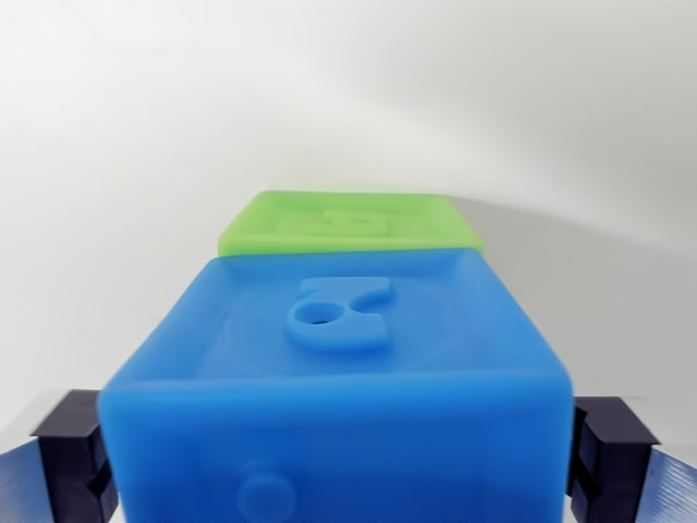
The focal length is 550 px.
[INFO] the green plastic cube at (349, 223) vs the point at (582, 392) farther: the point at (582, 392)
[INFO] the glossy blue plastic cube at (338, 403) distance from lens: 6.4 cm
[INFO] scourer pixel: scourer not found
